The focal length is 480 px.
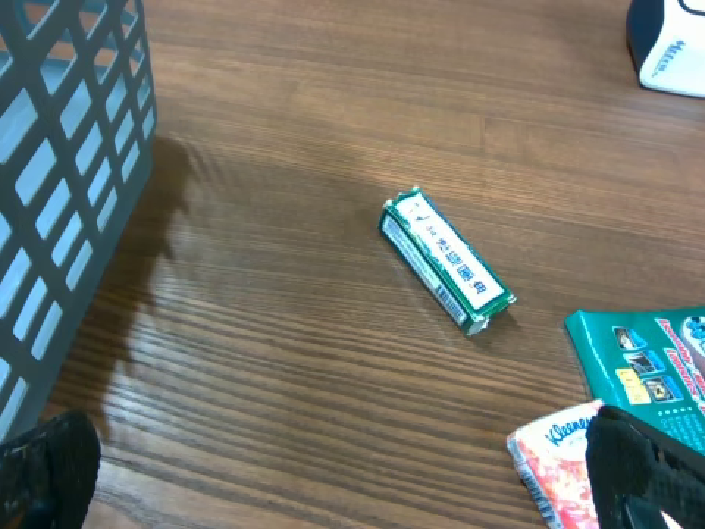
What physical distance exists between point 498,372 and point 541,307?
0.191 ft

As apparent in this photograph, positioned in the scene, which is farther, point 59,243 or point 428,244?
point 428,244

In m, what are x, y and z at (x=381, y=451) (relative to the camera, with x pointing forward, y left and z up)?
(0.252, -0.015, -0.099)

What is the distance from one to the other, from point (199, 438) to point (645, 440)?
0.714 ft

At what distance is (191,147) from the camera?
354 mm

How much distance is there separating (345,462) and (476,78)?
35.6 centimetres

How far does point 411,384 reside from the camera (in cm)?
27.4

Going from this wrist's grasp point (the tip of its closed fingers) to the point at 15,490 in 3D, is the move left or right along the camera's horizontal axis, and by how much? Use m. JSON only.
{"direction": "left", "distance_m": 0.048}

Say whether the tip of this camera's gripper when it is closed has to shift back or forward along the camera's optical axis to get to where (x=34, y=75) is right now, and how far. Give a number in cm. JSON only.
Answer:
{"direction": "forward", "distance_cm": 7.0}

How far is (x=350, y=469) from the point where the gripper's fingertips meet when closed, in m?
0.166

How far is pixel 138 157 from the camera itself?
0.943ft

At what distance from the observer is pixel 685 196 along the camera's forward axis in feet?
1.266

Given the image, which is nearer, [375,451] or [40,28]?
[40,28]

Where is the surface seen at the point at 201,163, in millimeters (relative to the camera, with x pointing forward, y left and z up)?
(346, 110, 73)

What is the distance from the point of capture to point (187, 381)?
259 mm

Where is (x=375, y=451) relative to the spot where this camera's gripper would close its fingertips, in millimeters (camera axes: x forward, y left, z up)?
(156, -14, -65)

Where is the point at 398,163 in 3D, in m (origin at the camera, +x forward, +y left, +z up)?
(0.368, -0.035, 0.077)

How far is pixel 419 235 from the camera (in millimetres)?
296

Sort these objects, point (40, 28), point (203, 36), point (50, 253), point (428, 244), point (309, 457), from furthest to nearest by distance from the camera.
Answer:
point (203, 36), point (428, 244), point (309, 457), point (50, 253), point (40, 28)

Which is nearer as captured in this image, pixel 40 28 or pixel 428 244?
pixel 40 28

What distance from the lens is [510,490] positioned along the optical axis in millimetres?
249

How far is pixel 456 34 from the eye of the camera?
477mm

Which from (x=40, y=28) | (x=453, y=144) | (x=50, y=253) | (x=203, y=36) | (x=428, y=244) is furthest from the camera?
(x=203, y=36)

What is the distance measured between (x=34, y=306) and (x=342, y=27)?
14.88 inches

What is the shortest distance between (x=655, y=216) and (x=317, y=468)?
0.315m

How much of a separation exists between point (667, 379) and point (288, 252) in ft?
0.786

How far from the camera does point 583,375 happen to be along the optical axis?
0.289 m
